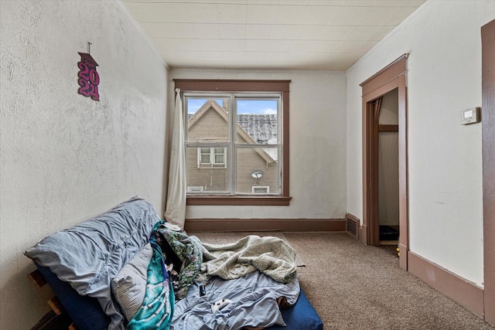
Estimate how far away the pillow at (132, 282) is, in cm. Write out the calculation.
Edges: (143, 246), (129, 321)
True span ≈ 37.7 cm
Apparent span = √((143 - 129)² + (321 - 246)²) = 76 px
Focal length ≈ 250 px
Depth = focal length × true span / apparent span = 250 × 37.7 / 76 = 124.0 cm
